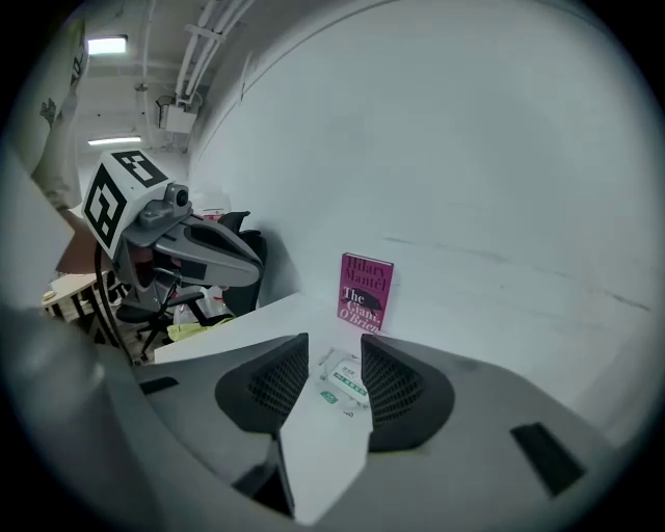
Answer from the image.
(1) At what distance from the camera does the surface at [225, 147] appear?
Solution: 1072 millimetres.
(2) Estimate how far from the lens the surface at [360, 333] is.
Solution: 493 millimetres.
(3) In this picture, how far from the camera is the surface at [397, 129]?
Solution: 340 millimetres.
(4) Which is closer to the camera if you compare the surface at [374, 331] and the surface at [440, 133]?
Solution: The surface at [440, 133].
